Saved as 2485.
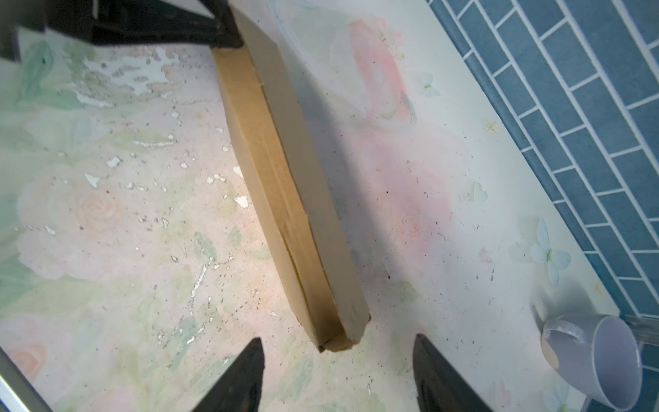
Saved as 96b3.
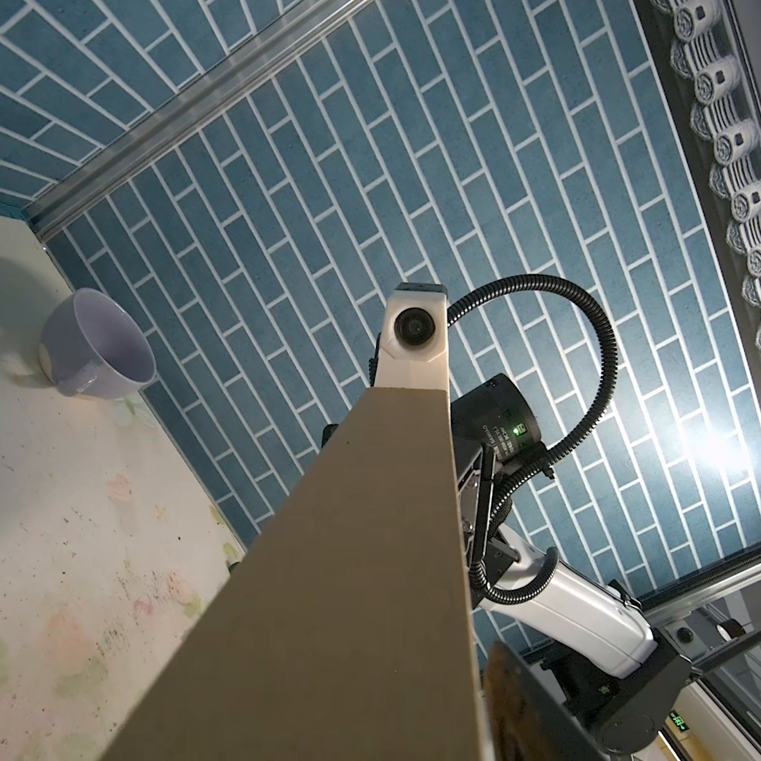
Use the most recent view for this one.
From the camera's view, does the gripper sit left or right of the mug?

right

